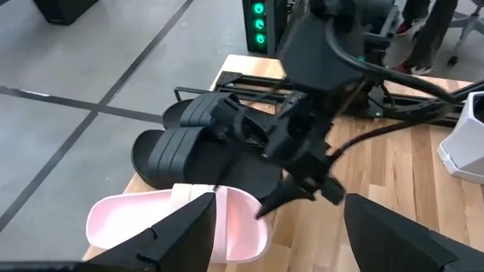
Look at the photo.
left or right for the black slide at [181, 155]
Left, as far as I can tell.
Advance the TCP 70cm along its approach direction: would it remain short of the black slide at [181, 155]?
No
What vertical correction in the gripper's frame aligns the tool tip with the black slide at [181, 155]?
Move the gripper 8.3cm down.
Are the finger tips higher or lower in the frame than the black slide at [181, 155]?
The finger tips are lower in the frame.
